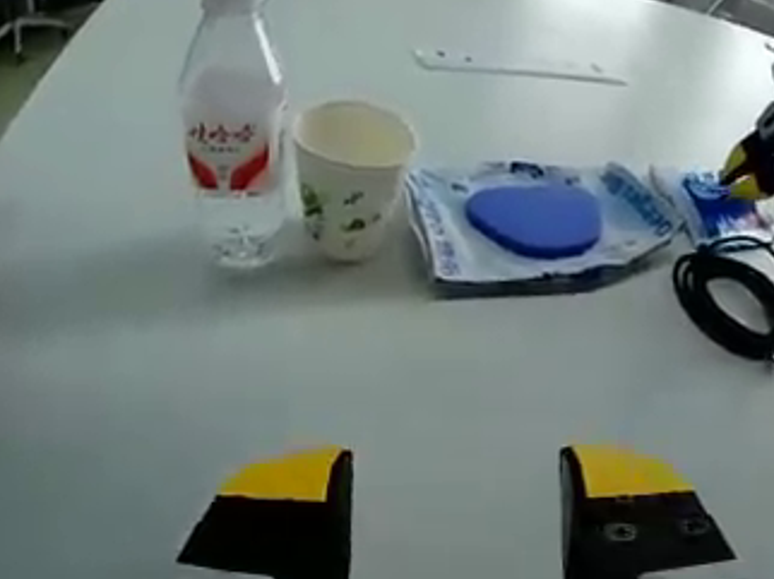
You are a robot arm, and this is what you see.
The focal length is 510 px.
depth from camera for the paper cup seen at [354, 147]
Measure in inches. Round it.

Along the camera's viewing axis, the paper cup seen at [354, 147] is 12 inches out.

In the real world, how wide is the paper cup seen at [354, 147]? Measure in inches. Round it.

The width of the paper cup seen at [354, 147] is 2 inches.

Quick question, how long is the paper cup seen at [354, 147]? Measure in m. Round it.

The longest visible dimension of the paper cup seen at [354, 147] is 0.10 metres.

